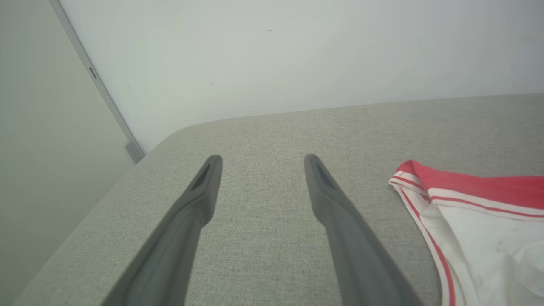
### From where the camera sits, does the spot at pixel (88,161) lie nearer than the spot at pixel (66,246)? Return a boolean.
False

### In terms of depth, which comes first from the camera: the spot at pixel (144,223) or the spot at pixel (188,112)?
spot at pixel (144,223)

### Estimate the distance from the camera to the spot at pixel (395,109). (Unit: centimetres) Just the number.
39.8

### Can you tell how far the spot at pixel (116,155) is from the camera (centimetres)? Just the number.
77.4

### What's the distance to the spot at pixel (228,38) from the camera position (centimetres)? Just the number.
58.5

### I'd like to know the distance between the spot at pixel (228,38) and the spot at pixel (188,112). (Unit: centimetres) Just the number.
30.4

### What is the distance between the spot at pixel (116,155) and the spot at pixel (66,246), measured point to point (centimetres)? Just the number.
60.4

